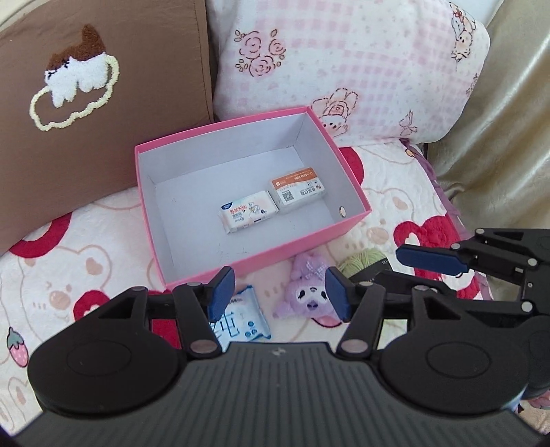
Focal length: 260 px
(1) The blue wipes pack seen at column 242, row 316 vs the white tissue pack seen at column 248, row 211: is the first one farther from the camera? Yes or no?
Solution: no
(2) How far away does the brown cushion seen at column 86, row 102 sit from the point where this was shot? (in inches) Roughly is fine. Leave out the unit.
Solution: 9
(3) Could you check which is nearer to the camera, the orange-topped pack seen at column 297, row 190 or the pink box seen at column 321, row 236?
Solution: pink box
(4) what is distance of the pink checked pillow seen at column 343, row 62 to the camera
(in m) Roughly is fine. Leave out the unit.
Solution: 0.35
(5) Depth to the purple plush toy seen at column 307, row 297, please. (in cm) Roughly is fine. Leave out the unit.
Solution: 35
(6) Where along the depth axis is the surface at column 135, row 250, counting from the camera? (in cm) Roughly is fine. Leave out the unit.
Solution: 36
